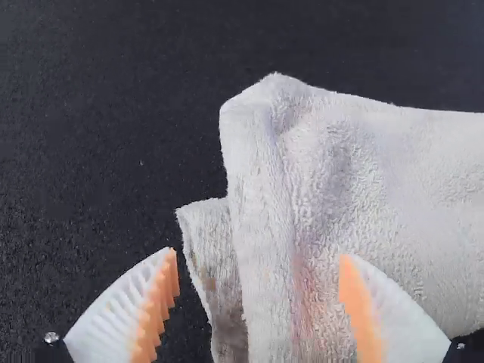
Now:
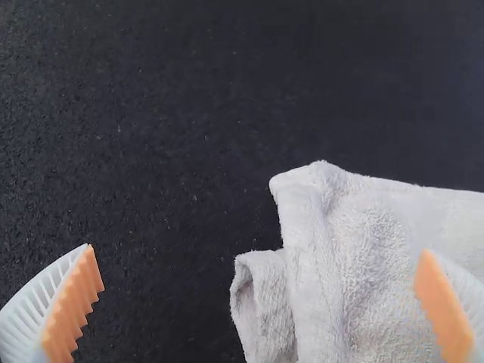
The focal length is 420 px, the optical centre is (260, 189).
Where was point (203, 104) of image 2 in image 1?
[150, 60]
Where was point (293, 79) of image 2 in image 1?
[245, 20]
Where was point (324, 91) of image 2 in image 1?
[281, 25]
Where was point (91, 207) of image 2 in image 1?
[43, 183]
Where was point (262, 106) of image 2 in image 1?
[213, 50]
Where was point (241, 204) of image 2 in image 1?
[196, 153]
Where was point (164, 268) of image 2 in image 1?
[118, 233]
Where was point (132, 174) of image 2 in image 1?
[81, 142]
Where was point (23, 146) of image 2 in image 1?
out of view
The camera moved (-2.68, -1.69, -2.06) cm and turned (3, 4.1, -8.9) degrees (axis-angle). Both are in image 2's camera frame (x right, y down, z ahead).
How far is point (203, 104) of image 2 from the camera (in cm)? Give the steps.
Match in image 1: (150, 60)
Lens distortion: too large to triangulate
Estimated depth ≈ 19.8 cm
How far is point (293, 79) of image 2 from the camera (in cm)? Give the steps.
Match in image 1: (245, 20)
Lens distortion: too large to triangulate
Estimated depth ≈ 22.1 cm
